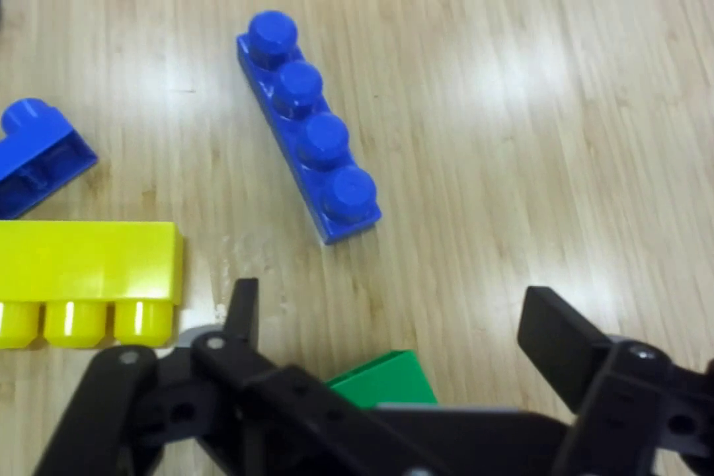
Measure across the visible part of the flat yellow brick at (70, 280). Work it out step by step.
Real size ≈ 6.0 cm
Edges: (70, 221), (70, 348)
Size in the image = 348 − 221 = 127 px
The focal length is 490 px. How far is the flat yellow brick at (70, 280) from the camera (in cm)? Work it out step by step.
Depth = focal length × real size ÷ size in the image = 490 × 6.0 ÷ 127 = 23.1 cm
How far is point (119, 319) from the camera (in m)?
0.230
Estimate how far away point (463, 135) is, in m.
0.291
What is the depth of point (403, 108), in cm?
29.2
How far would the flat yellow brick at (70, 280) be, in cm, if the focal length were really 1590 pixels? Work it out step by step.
Depth = focal length × real size ÷ size in the image = 1590 × 6.0 ÷ 127 = 75.1 cm
